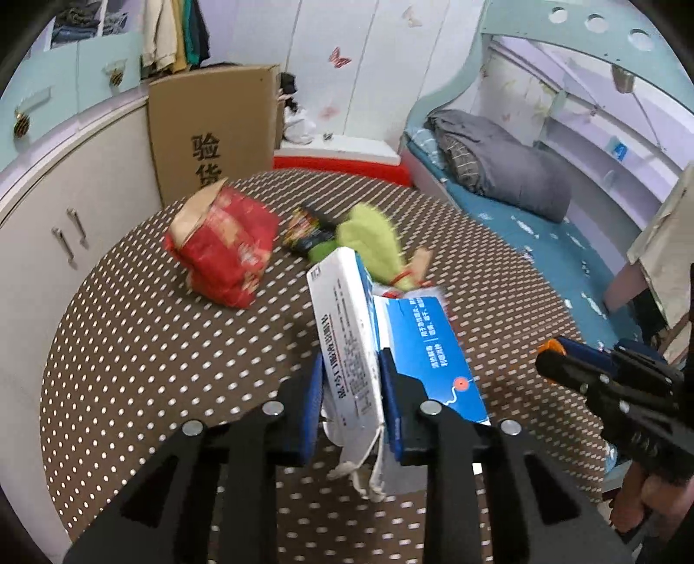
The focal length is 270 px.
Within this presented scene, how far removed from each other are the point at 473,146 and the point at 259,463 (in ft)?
4.569

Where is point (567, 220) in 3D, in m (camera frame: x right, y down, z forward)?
(1.551, -0.490, 1.378)

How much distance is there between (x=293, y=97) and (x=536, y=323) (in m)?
1.469

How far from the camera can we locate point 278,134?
3.725 ft

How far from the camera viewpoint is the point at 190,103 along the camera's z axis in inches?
23.22

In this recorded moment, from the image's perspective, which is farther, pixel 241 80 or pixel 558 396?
pixel 241 80

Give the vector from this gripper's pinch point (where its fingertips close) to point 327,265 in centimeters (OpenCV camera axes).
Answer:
(-1.1, -4.7, 0.1)

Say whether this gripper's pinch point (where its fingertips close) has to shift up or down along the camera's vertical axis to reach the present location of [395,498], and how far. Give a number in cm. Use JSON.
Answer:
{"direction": "down", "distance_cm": 8.9}

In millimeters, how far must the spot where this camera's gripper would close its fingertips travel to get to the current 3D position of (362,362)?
32

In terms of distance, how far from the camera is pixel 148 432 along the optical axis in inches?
4.46

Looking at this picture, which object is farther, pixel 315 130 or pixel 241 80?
pixel 315 130

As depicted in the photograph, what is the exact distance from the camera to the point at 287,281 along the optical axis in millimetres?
216

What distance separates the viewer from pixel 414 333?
144mm

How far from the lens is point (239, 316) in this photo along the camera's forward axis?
0.609 ft

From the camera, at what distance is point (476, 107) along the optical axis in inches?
53.09

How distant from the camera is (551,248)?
1002 millimetres

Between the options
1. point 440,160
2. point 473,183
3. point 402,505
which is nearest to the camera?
point 402,505

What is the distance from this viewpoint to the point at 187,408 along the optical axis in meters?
0.133

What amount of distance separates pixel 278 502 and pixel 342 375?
0.091 metres

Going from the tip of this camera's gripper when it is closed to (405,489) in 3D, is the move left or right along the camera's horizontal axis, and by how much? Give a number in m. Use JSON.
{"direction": "right", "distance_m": 0.022}

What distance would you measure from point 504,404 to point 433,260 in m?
0.161

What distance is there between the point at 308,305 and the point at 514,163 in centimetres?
138.2

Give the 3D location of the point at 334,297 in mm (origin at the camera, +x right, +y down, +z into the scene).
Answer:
(-7, 4, 119)

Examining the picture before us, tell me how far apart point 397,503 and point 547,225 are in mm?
1613

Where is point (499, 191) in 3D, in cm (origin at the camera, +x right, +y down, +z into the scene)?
(74.3, -48.4, 110.4)

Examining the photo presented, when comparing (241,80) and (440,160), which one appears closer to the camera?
(241,80)

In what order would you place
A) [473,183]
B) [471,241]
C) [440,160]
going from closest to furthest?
[471,241] → [473,183] → [440,160]
